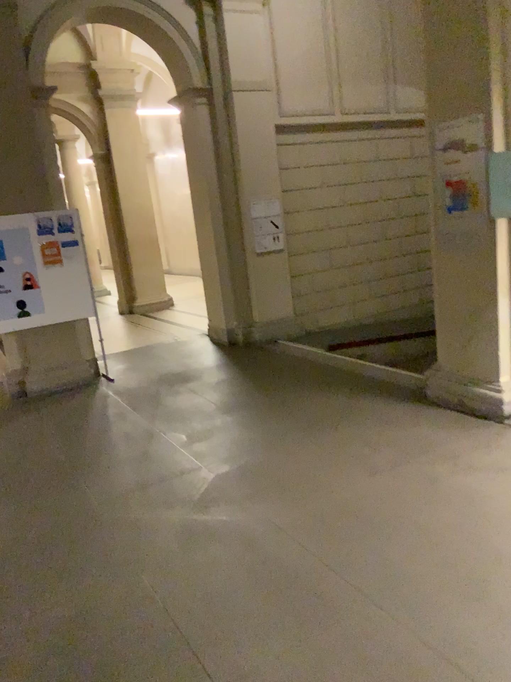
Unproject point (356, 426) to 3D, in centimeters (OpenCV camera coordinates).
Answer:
(77, 69, 423)

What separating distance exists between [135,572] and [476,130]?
339 centimetres

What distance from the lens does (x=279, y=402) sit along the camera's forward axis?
4914mm

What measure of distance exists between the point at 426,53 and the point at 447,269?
1.54 meters

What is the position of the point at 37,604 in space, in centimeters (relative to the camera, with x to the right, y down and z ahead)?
(-100, 124, 259)

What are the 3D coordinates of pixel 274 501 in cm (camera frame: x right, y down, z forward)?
(11, 97, 327)

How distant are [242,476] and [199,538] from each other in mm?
703

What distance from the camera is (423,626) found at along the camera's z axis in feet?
7.11

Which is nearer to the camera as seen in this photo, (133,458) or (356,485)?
(356,485)

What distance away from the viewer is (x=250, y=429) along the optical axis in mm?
4414

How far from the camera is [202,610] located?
240 cm

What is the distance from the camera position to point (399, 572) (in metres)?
2.49

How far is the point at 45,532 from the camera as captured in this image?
323 centimetres

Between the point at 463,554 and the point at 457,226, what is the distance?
92.8 inches

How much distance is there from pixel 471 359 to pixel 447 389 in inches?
13.5

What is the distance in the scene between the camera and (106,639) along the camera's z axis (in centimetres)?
230

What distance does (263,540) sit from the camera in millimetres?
2871

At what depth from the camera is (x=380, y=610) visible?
7.46ft

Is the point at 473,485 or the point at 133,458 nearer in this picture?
the point at 473,485

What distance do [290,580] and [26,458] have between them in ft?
8.72
